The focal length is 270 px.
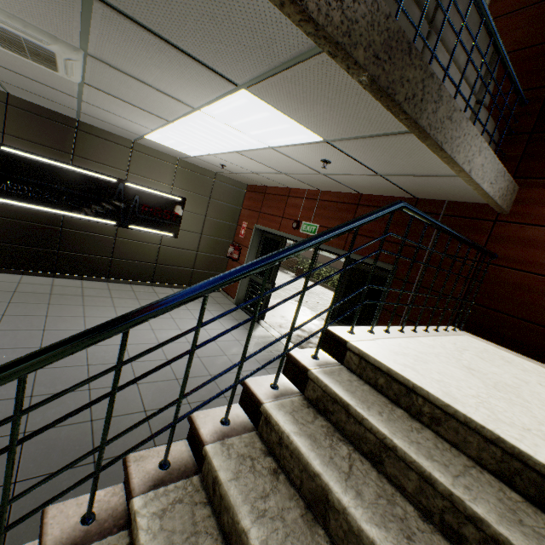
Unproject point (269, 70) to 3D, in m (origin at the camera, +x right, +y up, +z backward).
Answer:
(-0.02, 1.32, -1.78)

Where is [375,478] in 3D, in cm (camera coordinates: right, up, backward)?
(45, -90, -120)

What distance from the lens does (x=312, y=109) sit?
2.15m

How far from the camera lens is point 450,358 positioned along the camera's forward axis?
2.05 metres

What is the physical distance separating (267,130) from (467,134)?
1.81 meters

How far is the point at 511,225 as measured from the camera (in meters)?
3.09

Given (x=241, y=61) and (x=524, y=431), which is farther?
(x=241, y=61)

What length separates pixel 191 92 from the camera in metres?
2.48

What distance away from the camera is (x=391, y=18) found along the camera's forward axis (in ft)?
4.50

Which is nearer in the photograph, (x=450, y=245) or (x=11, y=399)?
(x=11, y=399)

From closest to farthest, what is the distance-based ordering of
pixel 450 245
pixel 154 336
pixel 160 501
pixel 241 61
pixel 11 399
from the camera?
pixel 160 501 < pixel 241 61 < pixel 11 399 < pixel 450 245 < pixel 154 336

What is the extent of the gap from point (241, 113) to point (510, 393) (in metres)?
3.05

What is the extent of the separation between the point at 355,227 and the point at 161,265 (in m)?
6.47

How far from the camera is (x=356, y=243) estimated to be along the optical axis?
469cm

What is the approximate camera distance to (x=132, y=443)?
2605 millimetres

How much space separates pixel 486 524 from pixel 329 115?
8.04ft

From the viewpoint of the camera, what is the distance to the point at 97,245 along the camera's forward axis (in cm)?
618

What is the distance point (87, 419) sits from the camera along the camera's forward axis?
2723mm

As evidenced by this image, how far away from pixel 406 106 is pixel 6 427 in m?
4.02

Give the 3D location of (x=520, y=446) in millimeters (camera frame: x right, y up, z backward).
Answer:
(1008, -707, -1106)

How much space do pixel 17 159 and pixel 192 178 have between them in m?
3.30

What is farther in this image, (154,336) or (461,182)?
(154,336)

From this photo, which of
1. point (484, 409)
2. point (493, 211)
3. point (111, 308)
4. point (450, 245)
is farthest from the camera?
point (111, 308)
